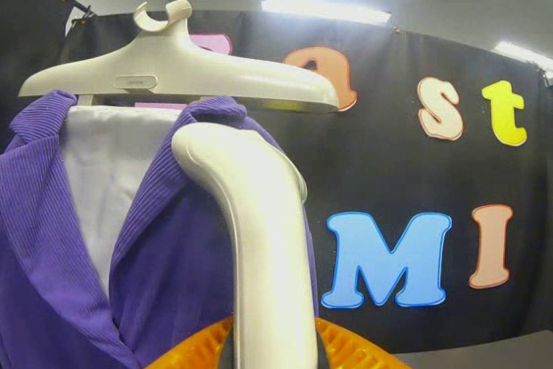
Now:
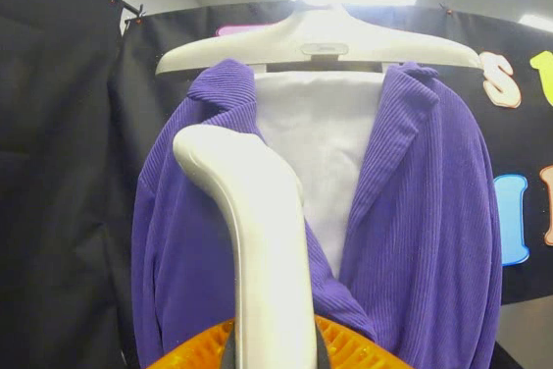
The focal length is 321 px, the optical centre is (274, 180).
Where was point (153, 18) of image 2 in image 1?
[96, 20]
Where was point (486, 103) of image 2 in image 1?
[420, 134]
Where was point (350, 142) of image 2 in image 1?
[129, 184]
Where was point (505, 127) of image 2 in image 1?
[437, 160]
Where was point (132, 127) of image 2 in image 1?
hidden
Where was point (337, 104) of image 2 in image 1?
[131, 142]
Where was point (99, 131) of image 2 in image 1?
hidden
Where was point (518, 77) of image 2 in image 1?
[464, 107]
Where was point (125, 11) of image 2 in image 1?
[75, 10]
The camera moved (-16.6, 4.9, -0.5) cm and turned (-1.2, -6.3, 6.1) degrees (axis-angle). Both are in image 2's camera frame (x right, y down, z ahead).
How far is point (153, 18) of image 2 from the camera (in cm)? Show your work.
Match in image 1: (96, 20)
Lens distortion: too large to triangulate
Depth: about 90.9 cm
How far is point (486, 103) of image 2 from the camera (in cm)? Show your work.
Match in image 1: (420, 134)
Lens distortion: too large to triangulate
Depth: about 81.3 cm
